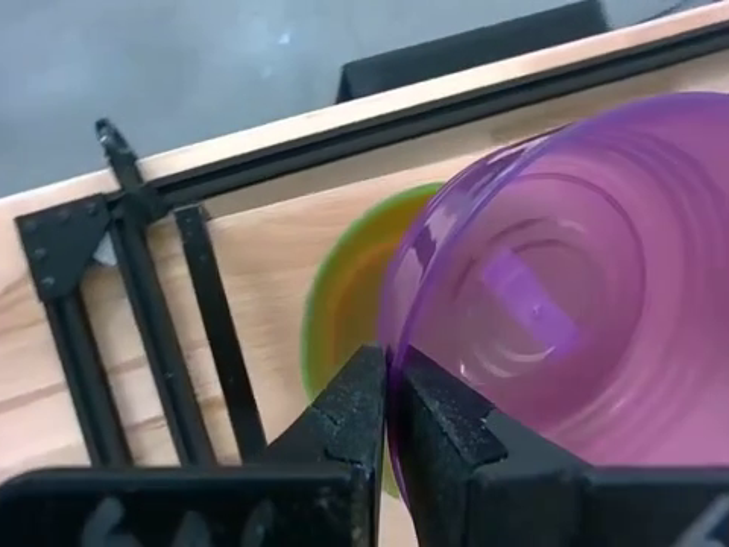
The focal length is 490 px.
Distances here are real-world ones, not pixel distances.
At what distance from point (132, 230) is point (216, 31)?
107.7 cm

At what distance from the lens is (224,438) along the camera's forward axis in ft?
1.178

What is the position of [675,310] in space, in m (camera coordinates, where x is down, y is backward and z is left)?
(0.011, -0.153, -0.094)

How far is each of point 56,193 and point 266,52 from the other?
1.021 metres

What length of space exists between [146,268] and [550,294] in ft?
0.966

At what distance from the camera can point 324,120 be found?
1.318 ft

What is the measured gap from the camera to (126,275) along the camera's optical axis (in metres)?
0.346

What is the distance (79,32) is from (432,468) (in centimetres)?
146.5

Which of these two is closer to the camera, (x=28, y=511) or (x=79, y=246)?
(x=28, y=511)

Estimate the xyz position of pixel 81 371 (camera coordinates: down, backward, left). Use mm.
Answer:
(70, -340, 203)

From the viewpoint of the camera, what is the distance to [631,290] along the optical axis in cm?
15.2

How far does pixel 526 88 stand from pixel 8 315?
447 millimetres

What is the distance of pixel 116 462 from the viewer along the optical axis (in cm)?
33.4

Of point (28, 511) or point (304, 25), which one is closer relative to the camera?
point (28, 511)

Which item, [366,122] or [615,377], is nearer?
[615,377]

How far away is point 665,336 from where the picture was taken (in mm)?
154

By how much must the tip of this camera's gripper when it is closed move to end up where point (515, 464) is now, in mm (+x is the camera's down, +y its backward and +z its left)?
(2, 51, -13)

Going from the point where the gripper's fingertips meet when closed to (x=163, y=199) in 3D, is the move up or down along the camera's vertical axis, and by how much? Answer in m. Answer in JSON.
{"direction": "up", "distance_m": 0.075}

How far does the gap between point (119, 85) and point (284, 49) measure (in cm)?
42.1

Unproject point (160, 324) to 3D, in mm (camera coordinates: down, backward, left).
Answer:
(37, -351, 149)

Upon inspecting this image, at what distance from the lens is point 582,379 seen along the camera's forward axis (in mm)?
153

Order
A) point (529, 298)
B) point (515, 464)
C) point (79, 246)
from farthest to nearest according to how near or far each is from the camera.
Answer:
point (79, 246) → point (529, 298) → point (515, 464)

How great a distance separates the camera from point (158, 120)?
3.915 feet

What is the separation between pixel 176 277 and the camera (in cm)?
36.6

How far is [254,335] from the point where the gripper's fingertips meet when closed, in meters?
0.281

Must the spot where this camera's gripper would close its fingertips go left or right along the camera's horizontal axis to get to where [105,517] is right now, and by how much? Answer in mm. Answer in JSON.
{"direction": "left", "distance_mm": 24}

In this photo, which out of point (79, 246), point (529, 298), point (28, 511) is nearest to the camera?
point (28, 511)
